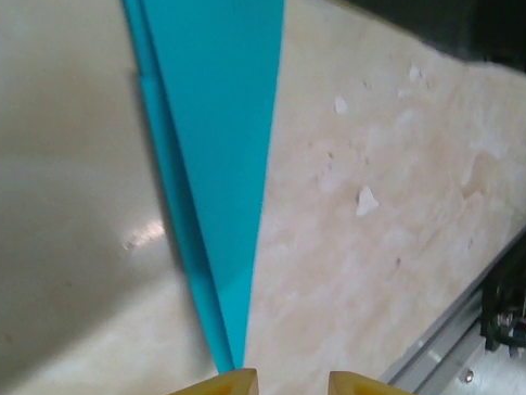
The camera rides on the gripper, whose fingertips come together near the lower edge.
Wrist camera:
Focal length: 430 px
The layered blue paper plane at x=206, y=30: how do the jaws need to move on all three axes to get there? 2.2 centimetres left; 7.1 centimetres up; 4.9 centimetres forward
